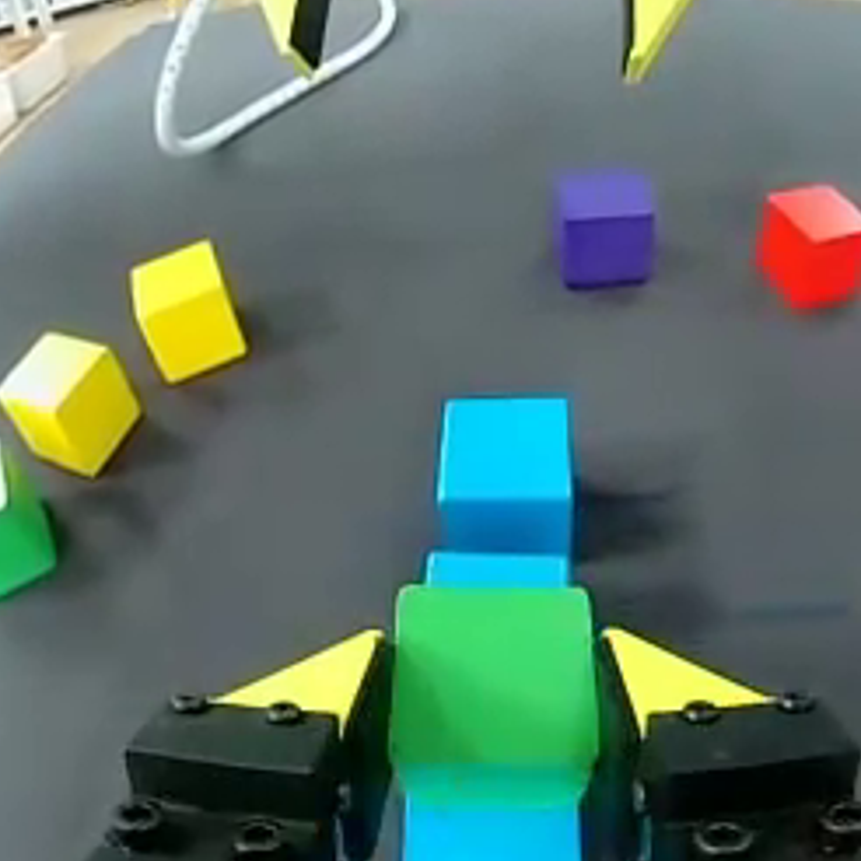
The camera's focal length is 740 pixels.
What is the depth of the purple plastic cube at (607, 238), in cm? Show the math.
Real size ≈ 3.9 cm
Endpoints: (607, 173), (607, 285)
Size in pixels = 285 - 173 = 112 px
Depth = focal length * real size / size in pixels = 740 * 3.9 / 112 = 25.8 cm
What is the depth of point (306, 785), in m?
0.06
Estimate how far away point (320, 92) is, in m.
0.39
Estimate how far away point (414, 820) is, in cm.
11.0
